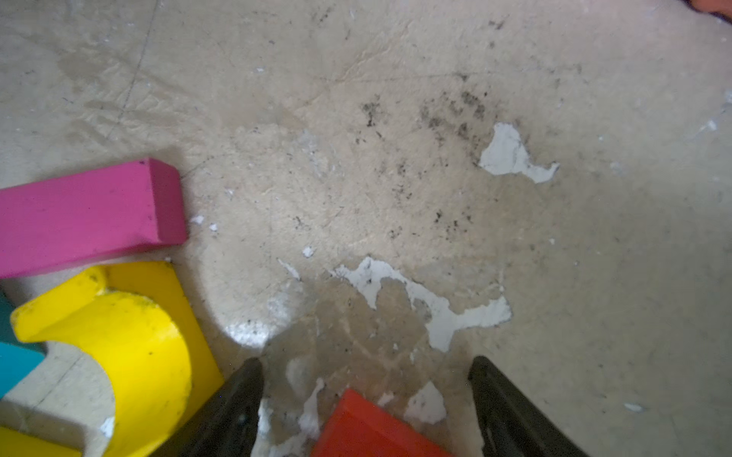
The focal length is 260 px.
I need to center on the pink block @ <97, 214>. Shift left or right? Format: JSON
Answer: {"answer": "left"}
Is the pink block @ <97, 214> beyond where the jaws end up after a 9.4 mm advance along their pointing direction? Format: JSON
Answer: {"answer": true}
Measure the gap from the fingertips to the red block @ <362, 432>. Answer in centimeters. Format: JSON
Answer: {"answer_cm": 1.6}
